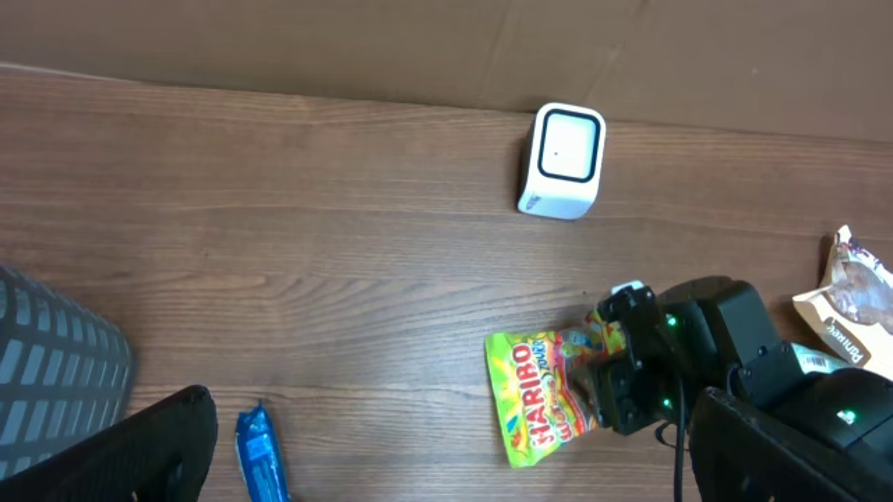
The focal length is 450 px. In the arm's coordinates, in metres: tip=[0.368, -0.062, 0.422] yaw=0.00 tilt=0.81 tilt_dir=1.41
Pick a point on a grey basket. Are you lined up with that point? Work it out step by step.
Grey basket: pixel (66, 356)
Where the gripper would land if lowered vertically: (381, 413)
Offset right in the picture ≈ -0.239 m
Offset up in the picture ≈ 0.035 m
Picture right, in the arm's axes = (cos(yaw), sin(yaw)) = (cos(0.00), sin(0.00)) = (1.000, 0.000)
Picture up, in the arm's axes = (-sin(yaw), cos(yaw)) = (0.000, 1.000)
Move = offset right * picture right + offset up * picture up = -0.239 * (1.000, 0.000) + 0.035 * (0.000, 1.000) = (-0.239, 0.035) m
New position = tip + move = (0.368, -0.062) + (-0.239, 0.035) = (0.129, -0.027) m
Length of the move = sqrt((-0.239)^2 + 0.035^2) = 0.242 m
Lined up (within 0.02 m)? 0.242 >= 0.02, so no
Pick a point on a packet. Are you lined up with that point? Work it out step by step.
Packet: pixel (547, 417)
Where the gripper would land if lowered vertically: (381, 413)
Offset right in the picture ≈ 0.183 m
Offset up in the picture ≈ -0.003 m
Picture right, in the arm's axes = (cos(yaw), sin(yaw)) = (cos(0.00), sin(0.00)) = (1.000, 0.000)
Picture up, in the arm's axes = (-sin(yaw), cos(yaw)) = (0.000, 1.000)
Move = offset right * picture right + offset up * picture up = 0.183 * (1.000, 0.000) + (-0.003) * (0.000, 1.000) = (0.183, -0.003) m
New position = tip + move = (0.368, -0.062) + (0.183, -0.003) = (0.551, -0.065) m
Length of the move = sqrt(0.183^2 + (-0.003)^2) = 0.183 m
Lined up (within 0.02 m)? 0.183 >= 0.02, so no
